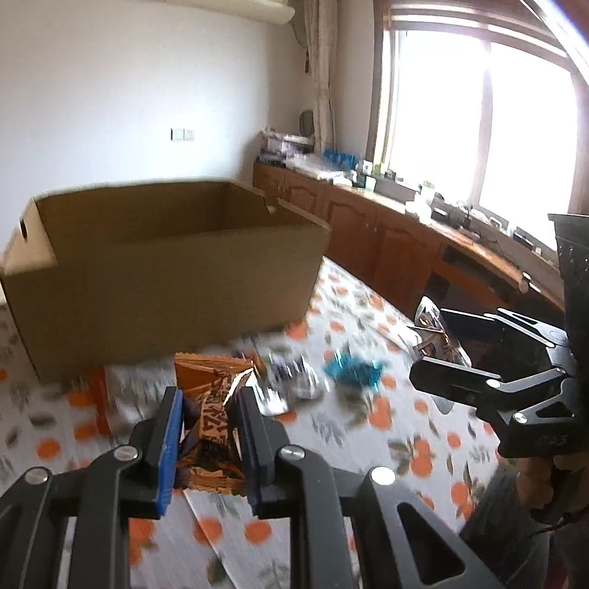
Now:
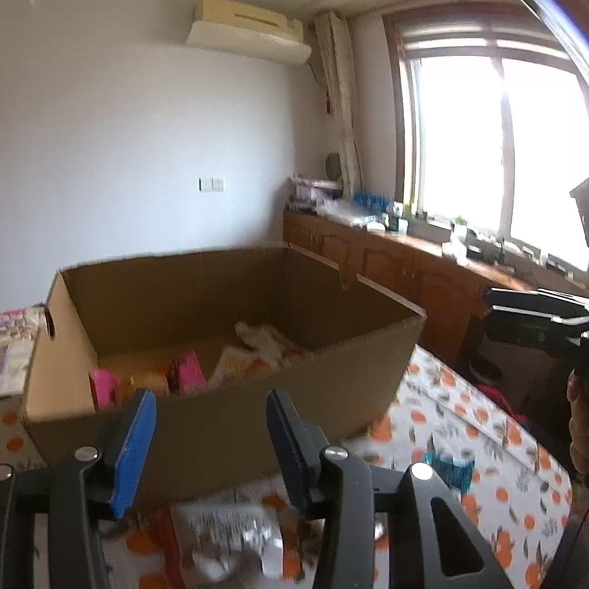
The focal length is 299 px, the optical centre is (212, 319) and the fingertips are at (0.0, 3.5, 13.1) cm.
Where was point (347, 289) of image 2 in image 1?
[272, 212]
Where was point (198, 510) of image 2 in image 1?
[125, 368]
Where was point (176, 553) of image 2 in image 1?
[105, 405]
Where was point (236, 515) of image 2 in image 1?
[155, 372]
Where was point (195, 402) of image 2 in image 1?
[128, 270]
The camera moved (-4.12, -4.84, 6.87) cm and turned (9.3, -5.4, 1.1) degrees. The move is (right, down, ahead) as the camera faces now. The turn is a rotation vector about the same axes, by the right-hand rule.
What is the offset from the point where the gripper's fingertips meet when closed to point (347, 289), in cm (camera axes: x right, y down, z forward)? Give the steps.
In image 1: (272, 212)
Lens distortion: too large to triangulate
Estimated depth ≈ 30.4 cm
Right of the camera ≈ 14.9 cm
Down from the camera ≈ -3.3 cm
Offset = (right, down, depth) − fingertips = (14.9, -3.3, 30.4) − (0.0, 3.5, 13.1) = (14.9, -6.8, 17.3) cm
Would the fingertips close on that exact spot? no
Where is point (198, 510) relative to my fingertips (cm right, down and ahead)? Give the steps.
In image 1: (125, 368)
Lens distortion: too large to triangulate
Estimated depth ≈ 18.6 cm
Right of the camera ≈ -1.0 cm
Down from the camera ≈ 13.9 cm
Offset = (right, down, depth) − fingertips = (-1.0, 13.9, 18.6) − (0.0, 3.5, 13.1) = (-1.0, 10.4, 5.5) cm
Would the fingertips close on that exact spot? no
